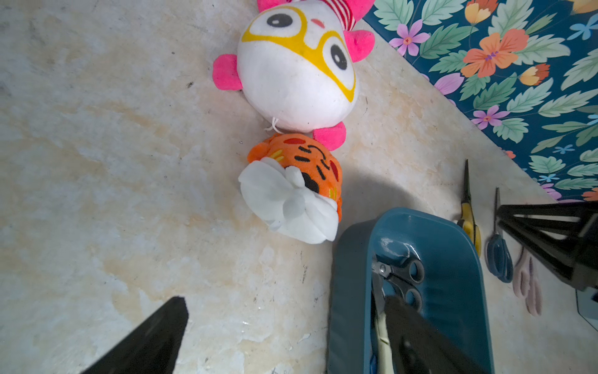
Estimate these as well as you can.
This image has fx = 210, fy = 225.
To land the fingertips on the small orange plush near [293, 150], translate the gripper 4 millimetres right, 34 millimetres up and 113 millimetres forward.
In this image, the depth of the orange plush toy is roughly 160 millimetres.
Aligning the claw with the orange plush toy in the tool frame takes 2 millimetres right and 22 millimetres up.
